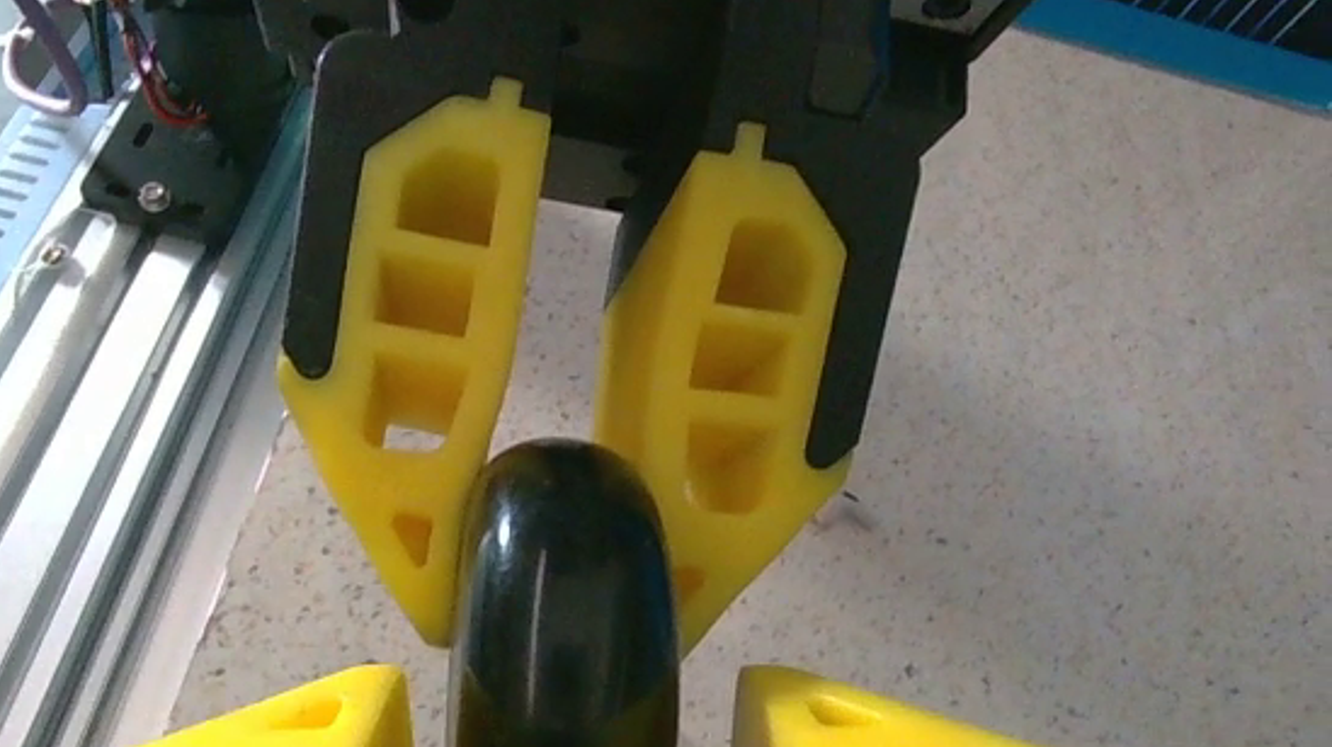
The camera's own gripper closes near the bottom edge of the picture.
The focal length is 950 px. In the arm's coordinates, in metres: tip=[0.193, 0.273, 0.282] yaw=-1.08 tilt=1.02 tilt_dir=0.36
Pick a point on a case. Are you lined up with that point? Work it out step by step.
Case: pixel (564, 680)
Spot straight below the gripper: (573, 714)
Gap right in the picture ≈ -0.004 m
Gap up in the picture ≈ -0.001 m
Picture right, in the arm's axes = (cos(yaw), sin(yaw)) = (cos(-1.08), sin(-1.08)) = (0.471, -0.882)
Picture up, in the arm's axes = (-sin(yaw), cos(yaw)) = (0.882, 0.471)
Move = gap right * picture right + gap up * picture up = -0.004 * (0.471, -0.882) + (-0.001) * (0.882, 0.471) = (-0.003, 0.003) m
Goal = tip + move = (0.193, 0.273) + (-0.003, 0.003) = (0.190, 0.276) m
Length of the move = sqrt((-0.003)^2 + 0.003^2) = 0.004 m
Lined up (within 0.02 m)? 0.004 < 0.02, so yes
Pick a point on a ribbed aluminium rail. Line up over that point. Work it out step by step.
Ribbed aluminium rail: pixel (1, 474)
Spot straight below the gripper: (573, 714)
Gap right in the picture ≈ -0.167 m
Gap up in the picture ≈ 0.136 m
Picture right, in the arm's axes = (cos(yaw), sin(yaw)) = (cos(-1.08), sin(-1.08)) = (0.471, -0.882)
Picture up, in the arm's axes = (-sin(yaw), cos(yaw)) = (0.882, 0.471)
Move = gap right * picture right + gap up * picture up = -0.167 * (0.471, -0.882) + 0.136 * (0.882, 0.471) = (0.041, 0.211) m
Goal = tip + move = (0.193, 0.273) + (0.041, 0.211) = (0.234, 0.484) m
Length of the move = sqrt(0.041^2 + 0.211^2) = 0.215 m
Lined up already (within 0.02 m)? 0.215 >= 0.02, so no
